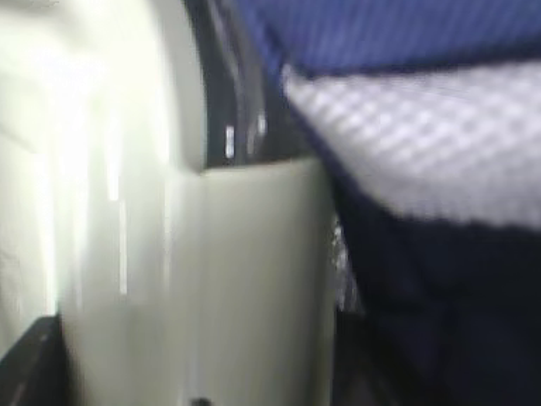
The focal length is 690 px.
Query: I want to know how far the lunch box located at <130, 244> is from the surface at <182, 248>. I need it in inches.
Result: My estimate is 0.3 in.
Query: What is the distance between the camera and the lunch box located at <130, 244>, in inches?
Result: About 3.4 in from the camera.
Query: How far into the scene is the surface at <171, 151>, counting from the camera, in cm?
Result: The depth is 8.2 cm.
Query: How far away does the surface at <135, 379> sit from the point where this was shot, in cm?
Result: The camera is 9.2 cm from the surface at <135, 379>.
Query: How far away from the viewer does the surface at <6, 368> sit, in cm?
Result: 9.3 cm from the camera.
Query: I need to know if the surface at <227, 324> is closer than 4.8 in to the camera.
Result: Yes
